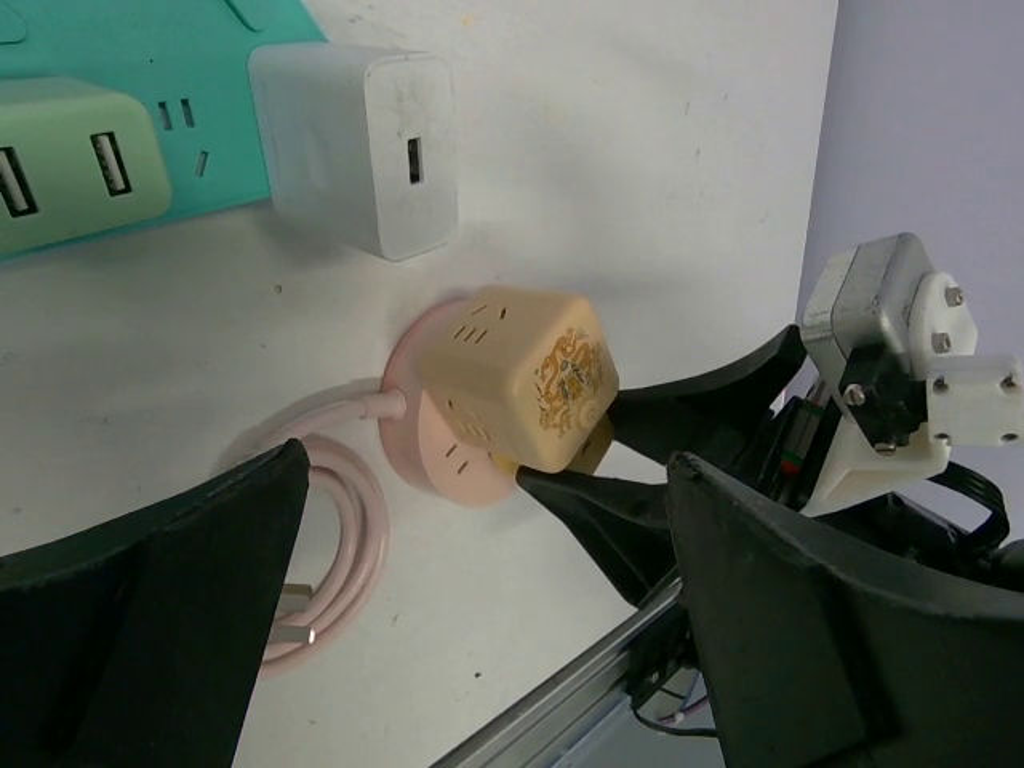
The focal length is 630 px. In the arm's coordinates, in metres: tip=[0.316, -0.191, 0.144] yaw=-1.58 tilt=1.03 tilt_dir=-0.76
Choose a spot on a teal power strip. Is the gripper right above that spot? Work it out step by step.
Teal power strip: at (176, 55)
Spot straight below the gripper: (229, 384)
Offset right in the picture ≈ -0.026 m
Offset up in the picture ≈ 0.101 m
Picture right, in the arm's axes = (cos(yaw), sin(yaw)) = (cos(-1.58), sin(-1.58)) = (-0.009, -1.000)
Picture up, in the arm's axes = (-sin(yaw), cos(yaw)) = (1.000, -0.009)
Move = offset right * picture right + offset up * picture up = -0.026 * (-0.009, -1.000) + 0.101 * (1.000, -0.009) = (0.101, 0.025) m
Target = tip + move = (0.316, -0.191) + (0.101, 0.025) = (0.417, -0.166) m
Distance to move = sqrt(0.101^2 + 0.025^2) = 0.104 m
Lined up (within 0.02 m)? 0.104 >= 0.02, so no
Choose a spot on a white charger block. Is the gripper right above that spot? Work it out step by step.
White charger block: at (357, 120)
Spot straight below the gripper: (229, 384)
Offset right in the picture ≈ -0.001 m
Offset up in the picture ≈ 0.082 m
Picture right, in the arm's axes = (cos(yaw), sin(yaw)) = (cos(-1.58), sin(-1.58)) = (-0.009, -1.000)
Picture up, in the arm's axes = (-sin(yaw), cos(yaw)) = (1.000, -0.009)
Move = offset right * picture right + offset up * picture up = -0.001 * (-0.009, -1.000) + 0.082 * (1.000, -0.009) = (0.082, 0.000) m
Target = tip + move = (0.316, -0.191) + (0.082, 0.000) = (0.398, -0.191) m
Distance to move = sqrt(0.082^2 + 0.000^2) = 0.082 m
Lined up (within 0.02 m)? 0.082 >= 0.02, so no
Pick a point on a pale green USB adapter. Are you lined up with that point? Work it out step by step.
Pale green USB adapter: at (84, 172)
Spot straight below the gripper: (229, 384)
Offset right in the picture ≈ -0.062 m
Offset up in the picture ≈ 0.063 m
Picture right, in the arm's axes = (cos(yaw), sin(yaw)) = (cos(-1.58), sin(-1.58)) = (-0.009, -1.000)
Picture up, in the arm's axes = (-sin(yaw), cos(yaw)) = (1.000, -0.009)
Move = offset right * picture right + offset up * picture up = -0.062 * (-0.009, -1.000) + 0.063 * (1.000, -0.009) = (0.064, 0.061) m
Target = tip + move = (0.316, -0.191) + (0.064, 0.061) = (0.380, -0.130) m
Distance to move = sqrt(0.064^2 + 0.061^2) = 0.088 m
Lined up (within 0.02 m)? 0.088 >= 0.02, so no
